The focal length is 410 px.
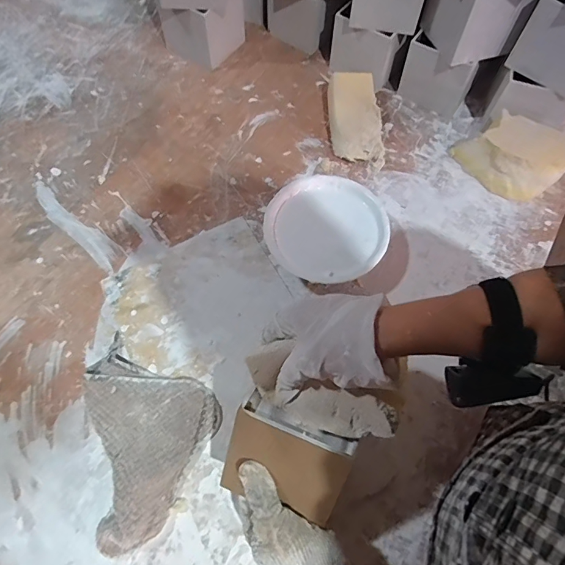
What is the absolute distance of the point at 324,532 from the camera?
0.396 meters

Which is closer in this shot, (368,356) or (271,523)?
(368,356)

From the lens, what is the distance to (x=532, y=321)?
300mm

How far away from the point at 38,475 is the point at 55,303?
0.218 m

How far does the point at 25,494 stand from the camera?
49.2 centimetres

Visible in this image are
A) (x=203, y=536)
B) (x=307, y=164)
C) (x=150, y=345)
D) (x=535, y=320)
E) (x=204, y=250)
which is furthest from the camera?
(x=307, y=164)

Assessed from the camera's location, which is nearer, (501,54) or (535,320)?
(535,320)

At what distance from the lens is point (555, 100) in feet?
2.004

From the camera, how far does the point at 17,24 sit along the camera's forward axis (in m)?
0.824

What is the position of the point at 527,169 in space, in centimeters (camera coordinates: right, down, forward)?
(37.2, -17.3, 60.9)

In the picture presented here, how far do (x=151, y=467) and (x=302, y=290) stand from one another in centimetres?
28.9

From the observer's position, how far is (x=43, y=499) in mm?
491

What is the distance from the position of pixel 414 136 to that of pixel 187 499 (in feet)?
2.140

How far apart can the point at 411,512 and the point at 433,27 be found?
0.694 m

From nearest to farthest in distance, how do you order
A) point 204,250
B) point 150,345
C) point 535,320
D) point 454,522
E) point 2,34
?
1. point 535,320
2. point 454,522
3. point 150,345
4. point 204,250
5. point 2,34

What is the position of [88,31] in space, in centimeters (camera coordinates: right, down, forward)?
(-39.6, -51.5, 83.0)

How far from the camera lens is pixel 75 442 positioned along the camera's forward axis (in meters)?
0.518

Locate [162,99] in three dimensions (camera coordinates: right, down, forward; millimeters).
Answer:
(-221, -338, 751)

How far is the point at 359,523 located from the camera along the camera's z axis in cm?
47.8

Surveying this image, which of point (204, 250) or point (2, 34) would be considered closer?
point (204, 250)

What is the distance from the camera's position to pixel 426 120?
73.2 centimetres

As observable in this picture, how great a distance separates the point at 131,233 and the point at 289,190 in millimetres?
252

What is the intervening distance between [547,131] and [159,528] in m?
0.752
